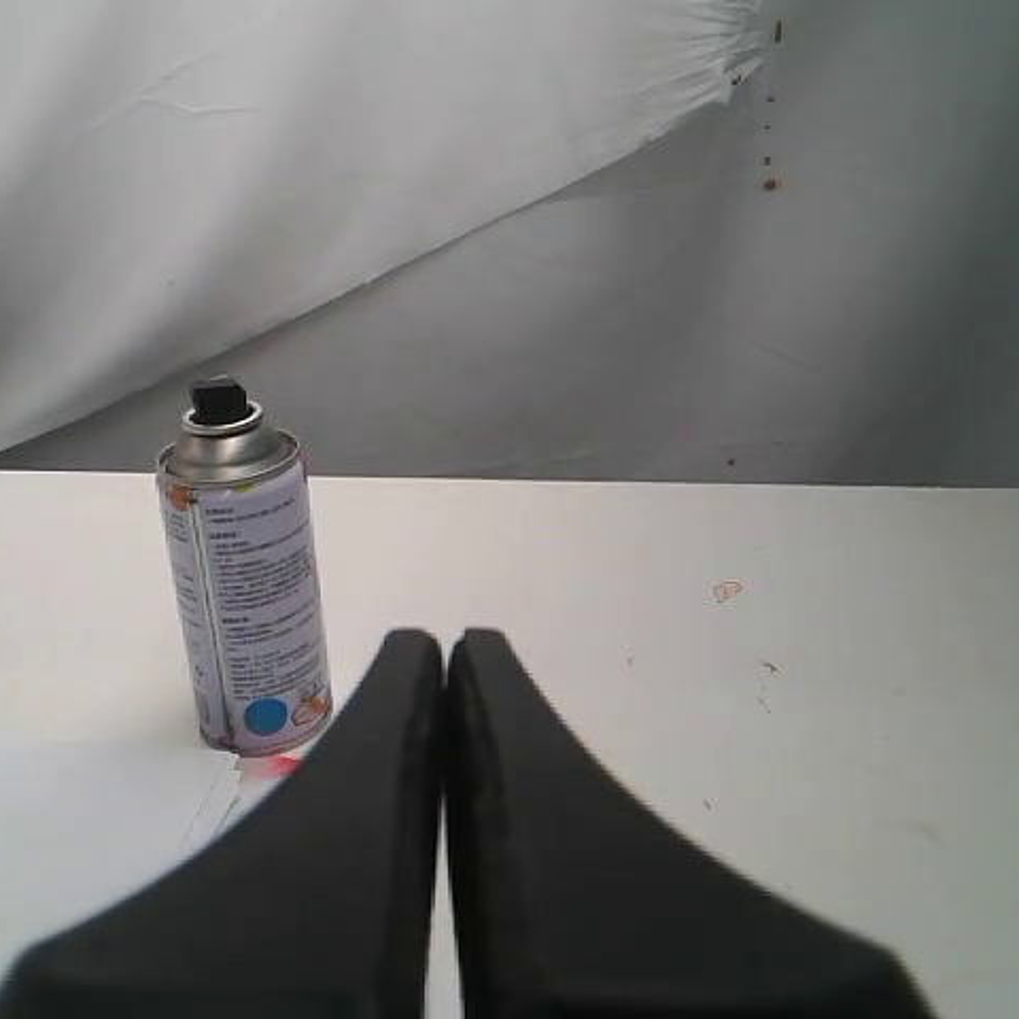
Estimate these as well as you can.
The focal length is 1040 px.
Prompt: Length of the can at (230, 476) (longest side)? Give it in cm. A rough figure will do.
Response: 17 centimeters

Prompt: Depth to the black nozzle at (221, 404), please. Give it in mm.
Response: 436 millimeters

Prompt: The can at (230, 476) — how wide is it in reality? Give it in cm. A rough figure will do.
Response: 6 centimeters

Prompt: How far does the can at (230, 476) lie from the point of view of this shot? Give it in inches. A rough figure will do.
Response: 17 inches

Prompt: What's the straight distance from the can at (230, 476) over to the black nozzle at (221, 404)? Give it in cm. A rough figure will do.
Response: 3 centimeters

